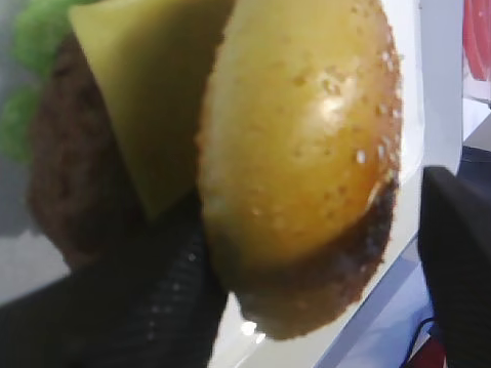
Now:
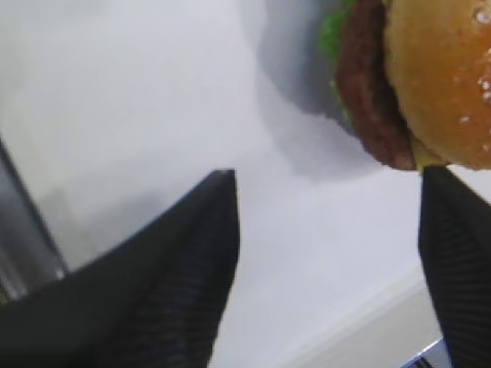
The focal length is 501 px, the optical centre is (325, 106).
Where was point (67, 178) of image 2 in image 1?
out of view
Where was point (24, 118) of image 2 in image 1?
out of view
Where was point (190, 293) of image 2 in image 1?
on the gripper
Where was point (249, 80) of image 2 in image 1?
out of view
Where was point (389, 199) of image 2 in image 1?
hidden
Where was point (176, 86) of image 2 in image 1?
out of view
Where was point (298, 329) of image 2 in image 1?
out of view
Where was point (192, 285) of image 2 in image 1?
on the gripper
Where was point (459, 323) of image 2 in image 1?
on the gripper
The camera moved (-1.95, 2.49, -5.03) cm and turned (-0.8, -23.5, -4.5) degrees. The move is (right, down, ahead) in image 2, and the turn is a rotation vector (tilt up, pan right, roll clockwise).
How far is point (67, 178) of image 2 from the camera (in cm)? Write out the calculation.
Same point in image 1: out of view, so can't triangulate
Estimated depth ~ 16.8 cm
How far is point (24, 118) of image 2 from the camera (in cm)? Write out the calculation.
Same point in image 1: out of view, so can't triangulate
Estimated depth ~ 15.7 cm
